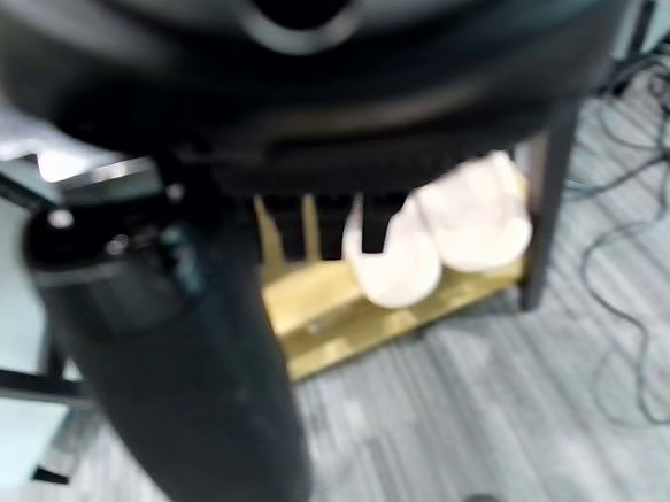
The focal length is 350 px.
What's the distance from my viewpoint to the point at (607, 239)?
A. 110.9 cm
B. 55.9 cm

B. 55.9 cm

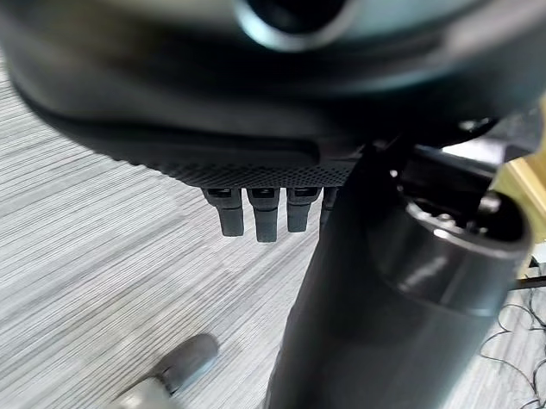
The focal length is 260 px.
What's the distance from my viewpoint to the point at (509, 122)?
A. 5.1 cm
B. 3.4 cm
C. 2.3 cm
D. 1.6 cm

A. 5.1 cm

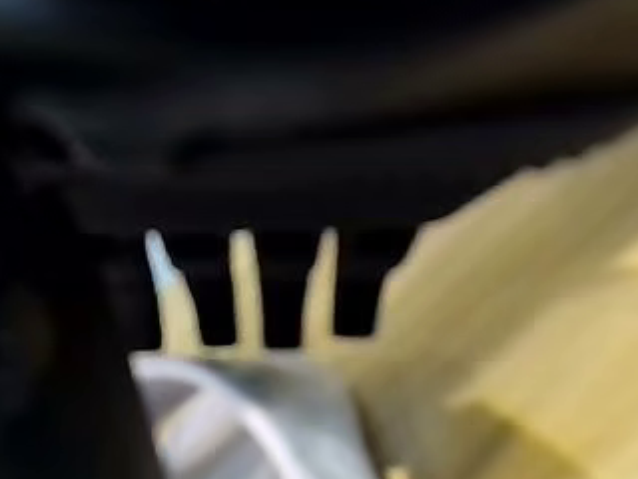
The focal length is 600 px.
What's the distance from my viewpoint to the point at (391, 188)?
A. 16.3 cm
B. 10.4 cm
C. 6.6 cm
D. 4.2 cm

C. 6.6 cm

